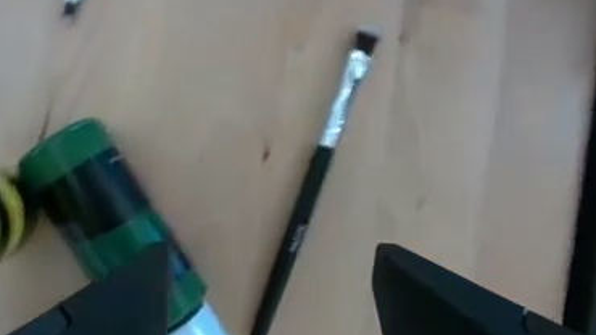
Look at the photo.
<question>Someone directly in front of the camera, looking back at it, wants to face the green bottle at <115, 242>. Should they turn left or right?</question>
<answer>right</answer>
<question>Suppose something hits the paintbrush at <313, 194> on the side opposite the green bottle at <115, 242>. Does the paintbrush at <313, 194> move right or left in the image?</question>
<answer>left</answer>
